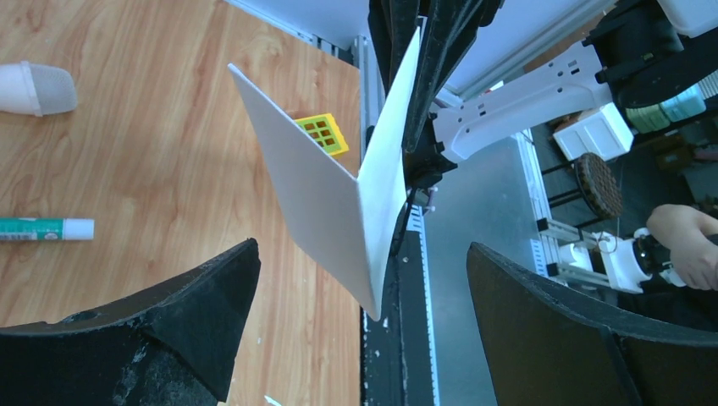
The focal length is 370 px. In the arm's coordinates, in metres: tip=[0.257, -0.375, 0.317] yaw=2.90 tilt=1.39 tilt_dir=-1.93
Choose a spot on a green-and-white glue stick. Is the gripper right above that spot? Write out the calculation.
Green-and-white glue stick: pixel (19, 228)
Going straight down, the gripper lands at: (343, 259)
Gap right in the image ≈ -0.169 m
Gap up in the image ≈ 0.067 m
Image right, in the arm's axes = (cos(yaw), sin(yaw)) = (cos(2.90), sin(2.90)) = (-0.971, 0.239)
Image up, in the arm's axes = (-sin(yaw), cos(yaw)) = (-0.239, -0.971)
Move = gap right * image right + gap up * image up = -0.169 * (-0.971, 0.239) + 0.067 * (-0.239, -0.971) = (0.148, -0.105) m
Goal = tip + move = (0.257, -0.375) + (0.148, -0.105) = (0.405, -0.480) m
Length of the move = sqrt(0.148^2 + (-0.105)^2) = 0.181 m
Lined up (within 0.02 m)? 0.181 >= 0.02, so no
